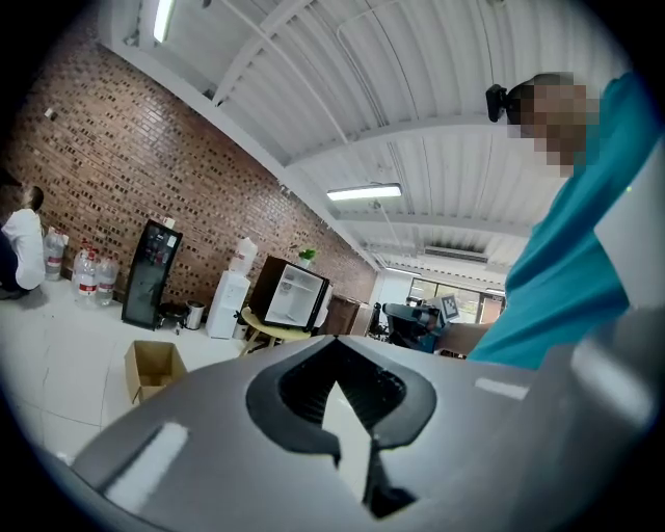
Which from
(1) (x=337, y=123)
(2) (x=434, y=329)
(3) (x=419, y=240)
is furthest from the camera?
(3) (x=419, y=240)

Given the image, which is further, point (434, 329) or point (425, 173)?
point (425, 173)

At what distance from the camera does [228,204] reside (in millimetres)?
1630

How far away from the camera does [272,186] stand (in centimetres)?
207.6

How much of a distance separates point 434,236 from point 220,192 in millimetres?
3644

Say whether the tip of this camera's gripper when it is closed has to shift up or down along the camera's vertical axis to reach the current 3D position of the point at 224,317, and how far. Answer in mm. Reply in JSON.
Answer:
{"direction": "down", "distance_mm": 558}

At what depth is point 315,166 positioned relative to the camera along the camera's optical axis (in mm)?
2182

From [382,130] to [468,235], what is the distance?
7.991 ft

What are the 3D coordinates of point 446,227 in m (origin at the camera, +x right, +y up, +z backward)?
(1.844, 0.577, -2.190)

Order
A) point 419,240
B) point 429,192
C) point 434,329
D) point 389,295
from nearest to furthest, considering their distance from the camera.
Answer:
point 434,329 < point 429,192 < point 419,240 < point 389,295

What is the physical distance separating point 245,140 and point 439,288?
595.3cm

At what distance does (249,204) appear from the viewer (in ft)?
6.090

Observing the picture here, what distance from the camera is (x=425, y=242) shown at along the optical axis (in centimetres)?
319.7

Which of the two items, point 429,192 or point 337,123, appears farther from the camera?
point 429,192

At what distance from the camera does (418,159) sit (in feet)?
4.958

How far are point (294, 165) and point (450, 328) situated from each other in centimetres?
257.2

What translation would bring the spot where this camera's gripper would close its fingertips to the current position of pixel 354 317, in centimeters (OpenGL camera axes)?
(34.7, -83.0, -230.8)

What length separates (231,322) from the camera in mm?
1549

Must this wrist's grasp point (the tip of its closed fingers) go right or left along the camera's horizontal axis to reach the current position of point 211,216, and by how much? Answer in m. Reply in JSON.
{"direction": "left", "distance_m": 1.400}

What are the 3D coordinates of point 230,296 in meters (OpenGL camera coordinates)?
(-1.110, -0.371, -1.502)

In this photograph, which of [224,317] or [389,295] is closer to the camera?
[224,317]

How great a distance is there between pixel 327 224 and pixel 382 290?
334.5 cm

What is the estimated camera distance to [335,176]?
2275 millimetres

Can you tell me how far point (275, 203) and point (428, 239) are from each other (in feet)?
9.952

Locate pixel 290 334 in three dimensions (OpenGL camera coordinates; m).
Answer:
(-0.279, -0.473, -0.962)

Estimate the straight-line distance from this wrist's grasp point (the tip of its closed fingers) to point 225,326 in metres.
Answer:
1.980

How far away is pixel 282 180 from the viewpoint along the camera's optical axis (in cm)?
215.1
